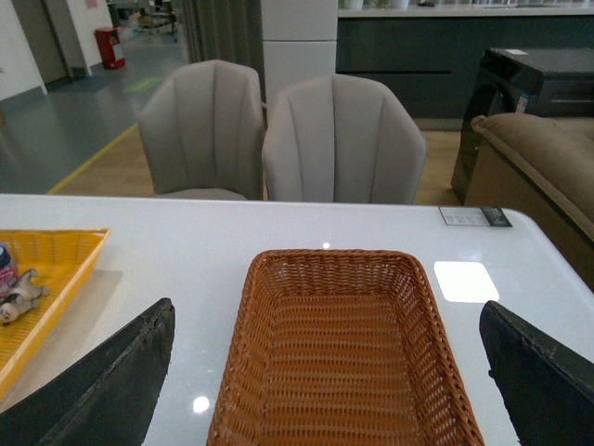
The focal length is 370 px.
Operator here: in the gripper camera, should I jog up or down to aim at the basket @ (341, 360)?
1. up
2. down
-> 2
How far does the hand have to reach forward to get level with the basket @ (341, 360)?
1. 15.3 cm
2. 24.4 cm
3. 38.9 cm
-> 2
right of the claw: the basket @ (341, 360)?
1. Yes
2. No
-> 1
